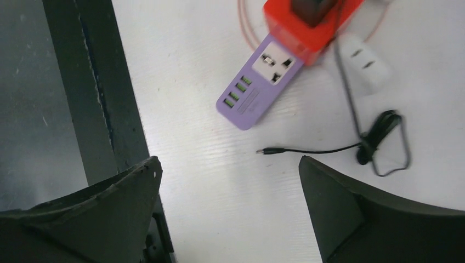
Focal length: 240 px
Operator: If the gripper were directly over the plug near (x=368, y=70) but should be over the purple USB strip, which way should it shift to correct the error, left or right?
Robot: Left.
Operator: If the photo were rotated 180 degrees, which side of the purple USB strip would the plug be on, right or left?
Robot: Left.
